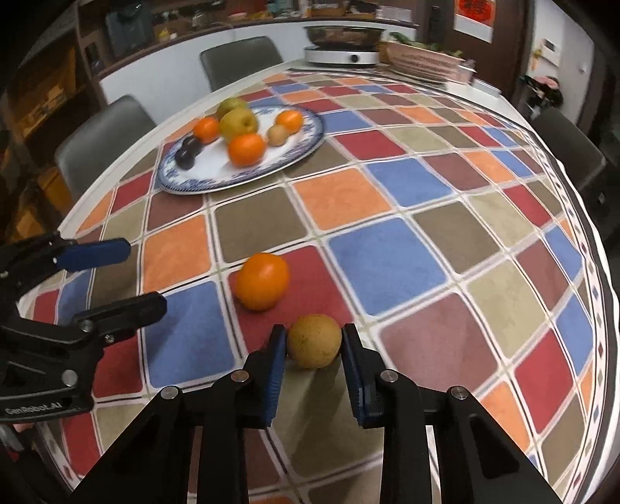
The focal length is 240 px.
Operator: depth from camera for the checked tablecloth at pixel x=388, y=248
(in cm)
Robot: 16.6
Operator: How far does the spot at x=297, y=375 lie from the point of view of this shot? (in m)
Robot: 0.124
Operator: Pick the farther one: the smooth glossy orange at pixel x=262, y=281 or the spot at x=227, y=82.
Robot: spot at x=227, y=82
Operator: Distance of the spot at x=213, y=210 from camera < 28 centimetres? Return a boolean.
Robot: True
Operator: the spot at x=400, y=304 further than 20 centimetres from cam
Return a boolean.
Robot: False
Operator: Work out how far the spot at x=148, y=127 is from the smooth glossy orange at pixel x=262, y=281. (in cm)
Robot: 85.2
